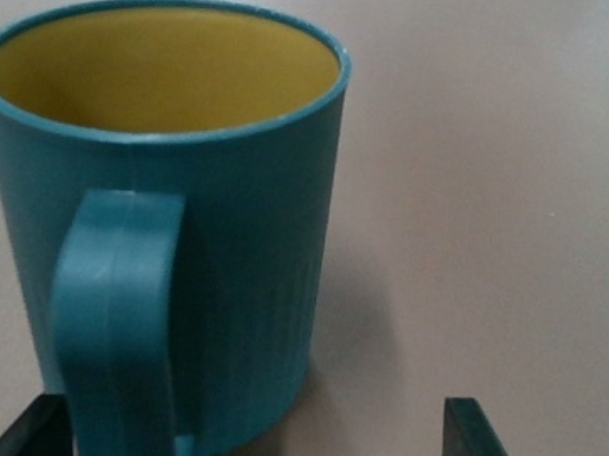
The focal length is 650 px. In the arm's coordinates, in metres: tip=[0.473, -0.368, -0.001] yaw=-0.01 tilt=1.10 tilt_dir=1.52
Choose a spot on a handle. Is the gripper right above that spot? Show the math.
Handle: at (117, 256)
Spot straight below the gripper: (258, 409)
Gap right in the image ≈ -0.023 m
Gap up in the image ≈ -0.028 m (as if seen from straight overhead; perspective puts the point's pixel above the landing spot)
Image right, in the arm's axes = (cos(yaw), sin(yaw)) = (cos(-0.01), sin(-0.01)) = (1.000, -0.010)
Image up, in the arm's axes = (-sin(yaw), cos(yaw)) = (0.010, 1.000)
Move = gap right · image right + gap up · image up = -0.023 · (1.000, -0.010) + (-0.028) · (0.010, 1.000) = (-0.023, -0.028) m
New position = tip + move = (0.473, -0.368) + (-0.023, -0.028) = (0.450, -0.396) m
Length of the move = √((-0.023)² + (-0.028)²) = 0.036 m
Lined up (within 0.02 m)? 0.036 ≥ 0.02, so no
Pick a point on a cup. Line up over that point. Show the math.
Cup: at (154, 177)
Spot straight below the gripper: (258, 409)
Gap right in the image ≈ -0.020 m
Gap up in the image ≈ -0.013 m (as if seen from straight overhead; perspective puts the point's pixel above the landing spot)
Image right, in the arm's axes = (cos(yaw), sin(yaw)) = (cos(-0.01), sin(-0.01)) = (1.000, -0.010)
Image up, in the arm's axes = (-sin(yaw), cos(yaw)) = (0.010, 1.000)
Move = gap right · image right + gap up · image up = -0.020 · (1.000, -0.010) + (-0.013) · (0.010, 1.000) = (-0.020, -0.013) m
New position = tip + move = (0.473, -0.368) + (-0.020, -0.013) = (0.453, -0.381) m
Length of the move = √((-0.020)² + (-0.013)²) = 0.024 m
Lined up before moving (within 0.02 m)? 0.024 ≥ 0.02, so no
